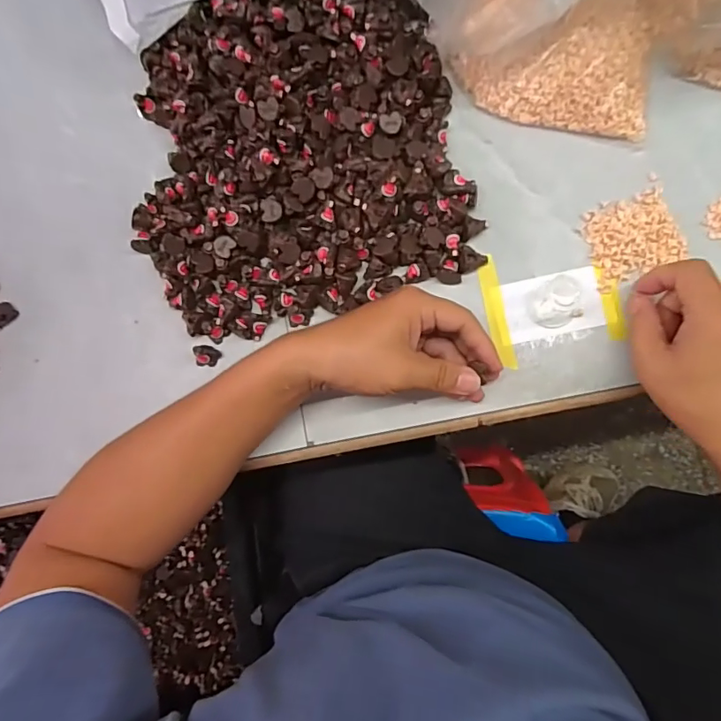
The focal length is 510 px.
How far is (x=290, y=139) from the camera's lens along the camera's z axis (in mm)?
418

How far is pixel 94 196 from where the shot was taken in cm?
47.5

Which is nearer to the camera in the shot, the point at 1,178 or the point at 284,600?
the point at 1,178

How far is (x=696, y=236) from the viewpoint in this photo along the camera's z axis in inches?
16.00

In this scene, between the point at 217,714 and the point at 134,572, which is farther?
the point at 134,572

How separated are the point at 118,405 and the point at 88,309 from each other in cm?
9.1

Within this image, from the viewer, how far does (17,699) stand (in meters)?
0.26

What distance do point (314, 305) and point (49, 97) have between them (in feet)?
1.06

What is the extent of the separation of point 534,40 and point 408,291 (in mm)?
238

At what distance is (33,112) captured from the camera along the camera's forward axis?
47.0 centimetres

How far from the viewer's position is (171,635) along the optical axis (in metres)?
0.65

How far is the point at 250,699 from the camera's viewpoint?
0.882 feet

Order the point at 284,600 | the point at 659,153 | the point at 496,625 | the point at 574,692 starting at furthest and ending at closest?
the point at 284,600 > the point at 659,153 > the point at 496,625 > the point at 574,692

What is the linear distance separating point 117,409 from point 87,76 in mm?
315

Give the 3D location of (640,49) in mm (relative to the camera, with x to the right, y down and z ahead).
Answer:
(228, -254, 413)

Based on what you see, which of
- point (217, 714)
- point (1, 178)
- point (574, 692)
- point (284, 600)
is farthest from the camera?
point (284, 600)

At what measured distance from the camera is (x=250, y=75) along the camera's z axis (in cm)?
42.1

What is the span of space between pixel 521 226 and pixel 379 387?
0.19 meters

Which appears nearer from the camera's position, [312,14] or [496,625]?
[496,625]

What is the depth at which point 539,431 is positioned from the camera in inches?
42.86

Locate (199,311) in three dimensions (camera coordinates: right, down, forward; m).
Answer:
(-0.138, -0.042, 0.435)

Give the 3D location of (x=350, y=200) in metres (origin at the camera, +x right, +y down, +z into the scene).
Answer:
(-0.008, -0.134, 0.422)

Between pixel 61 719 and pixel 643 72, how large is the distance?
576 mm
